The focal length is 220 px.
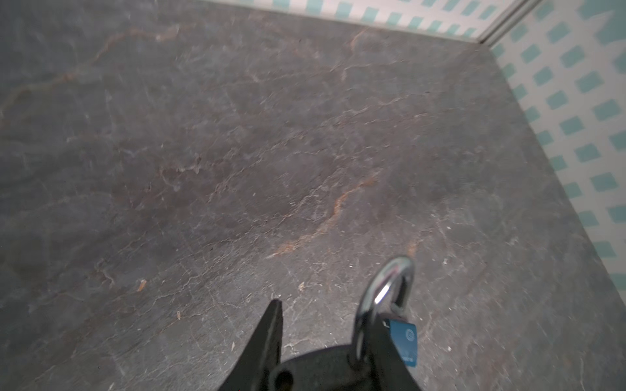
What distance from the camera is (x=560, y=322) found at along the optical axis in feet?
1.09

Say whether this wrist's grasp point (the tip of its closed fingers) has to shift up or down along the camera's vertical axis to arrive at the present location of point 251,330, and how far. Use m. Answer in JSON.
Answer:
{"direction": "down", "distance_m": 0.072}

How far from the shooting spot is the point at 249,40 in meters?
0.31

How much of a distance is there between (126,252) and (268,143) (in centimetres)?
16.8

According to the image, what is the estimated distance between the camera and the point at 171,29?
0.895 ft

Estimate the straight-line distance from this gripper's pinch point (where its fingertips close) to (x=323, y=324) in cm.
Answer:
15.3

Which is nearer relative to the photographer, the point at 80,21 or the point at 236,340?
the point at 236,340

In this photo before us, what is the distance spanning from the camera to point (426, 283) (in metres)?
0.28

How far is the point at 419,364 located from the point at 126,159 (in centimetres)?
36.8

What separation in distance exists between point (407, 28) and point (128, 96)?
535 mm

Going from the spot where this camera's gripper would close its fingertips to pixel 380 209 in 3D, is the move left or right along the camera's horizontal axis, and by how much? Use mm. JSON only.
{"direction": "right", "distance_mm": 86}

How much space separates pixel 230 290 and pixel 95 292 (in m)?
0.10

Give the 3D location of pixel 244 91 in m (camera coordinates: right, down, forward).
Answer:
(-0.093, -0.117, 0.279)

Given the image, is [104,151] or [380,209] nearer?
[104,151]

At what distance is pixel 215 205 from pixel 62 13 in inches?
10.18

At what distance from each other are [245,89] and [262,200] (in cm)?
13.9

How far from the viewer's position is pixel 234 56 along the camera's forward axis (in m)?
0.29

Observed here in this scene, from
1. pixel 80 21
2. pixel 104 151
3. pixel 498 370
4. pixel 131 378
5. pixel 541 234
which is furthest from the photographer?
pixel 541 234

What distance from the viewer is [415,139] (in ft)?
1.16

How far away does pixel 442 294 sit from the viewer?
0.28 m

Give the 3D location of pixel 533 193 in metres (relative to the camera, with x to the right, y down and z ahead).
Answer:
(0.408, 0.007, 0.412)

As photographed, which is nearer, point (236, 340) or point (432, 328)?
point (236, 340)

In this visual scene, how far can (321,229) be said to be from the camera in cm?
25.6

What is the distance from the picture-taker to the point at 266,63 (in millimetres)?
305

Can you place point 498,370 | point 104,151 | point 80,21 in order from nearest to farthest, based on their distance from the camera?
point 104,151, point 80,21, point 498,370

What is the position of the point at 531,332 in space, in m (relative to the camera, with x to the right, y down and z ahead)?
(0.302, 0.190, 0.307)

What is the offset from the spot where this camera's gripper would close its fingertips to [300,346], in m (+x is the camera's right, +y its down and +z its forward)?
(-0.016, 0.092, 0.118)
